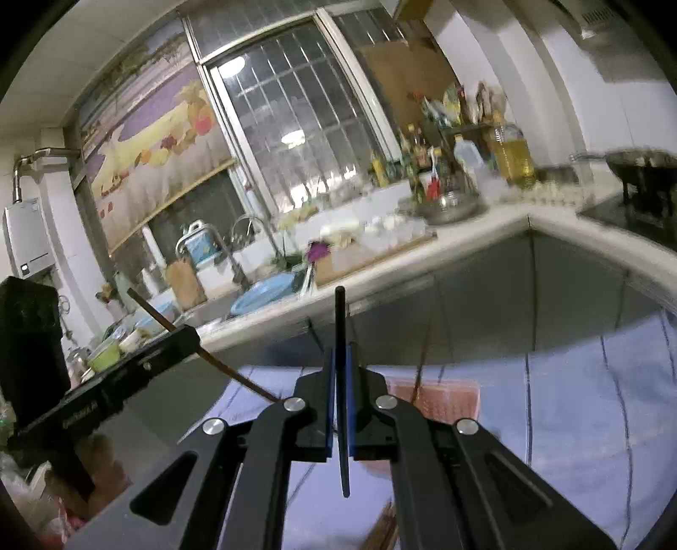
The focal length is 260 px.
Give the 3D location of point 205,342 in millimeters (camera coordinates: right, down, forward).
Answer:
(-428, 166, 738)

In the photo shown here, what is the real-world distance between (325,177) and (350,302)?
2.850 feet

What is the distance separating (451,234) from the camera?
702mm

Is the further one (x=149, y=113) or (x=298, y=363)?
(x=149, y=113)

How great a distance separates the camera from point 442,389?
269 mm

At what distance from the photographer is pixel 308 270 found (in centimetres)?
92.1

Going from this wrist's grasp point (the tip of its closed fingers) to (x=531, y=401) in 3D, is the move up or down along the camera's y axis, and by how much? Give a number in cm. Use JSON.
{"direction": "down", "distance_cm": 12.9}

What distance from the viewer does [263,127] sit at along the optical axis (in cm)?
115.8

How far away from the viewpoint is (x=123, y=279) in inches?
47.79

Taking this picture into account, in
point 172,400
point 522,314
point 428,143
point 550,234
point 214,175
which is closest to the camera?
point 550,234

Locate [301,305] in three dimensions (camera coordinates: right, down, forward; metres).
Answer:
(-0.103, 0.040, 0.694)

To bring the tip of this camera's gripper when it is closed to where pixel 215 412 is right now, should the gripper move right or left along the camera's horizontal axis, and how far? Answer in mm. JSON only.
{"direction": "left", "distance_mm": 309}

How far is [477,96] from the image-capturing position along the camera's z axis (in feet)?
2.504

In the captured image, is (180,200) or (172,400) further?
(180,200)

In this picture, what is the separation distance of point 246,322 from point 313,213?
2.059ft

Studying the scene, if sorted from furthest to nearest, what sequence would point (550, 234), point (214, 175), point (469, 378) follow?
point (214, 175), point (550, 234), point (469, 378)

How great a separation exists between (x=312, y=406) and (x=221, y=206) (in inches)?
52.46

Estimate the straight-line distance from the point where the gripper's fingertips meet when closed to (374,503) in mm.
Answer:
281

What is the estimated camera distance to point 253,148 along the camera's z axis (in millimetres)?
1185

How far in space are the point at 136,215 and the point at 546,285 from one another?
1921 mm

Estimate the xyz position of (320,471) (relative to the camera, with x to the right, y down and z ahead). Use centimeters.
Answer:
(-3.0, 27.9, 33.1)

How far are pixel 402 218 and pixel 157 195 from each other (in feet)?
4.119

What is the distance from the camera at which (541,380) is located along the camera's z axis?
0.991 ft

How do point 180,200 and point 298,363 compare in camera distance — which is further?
point 180,200

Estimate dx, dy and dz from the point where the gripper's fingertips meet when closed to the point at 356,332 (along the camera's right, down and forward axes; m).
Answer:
(0.045, 0.081, 0.589)

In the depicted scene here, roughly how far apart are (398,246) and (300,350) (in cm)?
41.7

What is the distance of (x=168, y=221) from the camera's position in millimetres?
1178
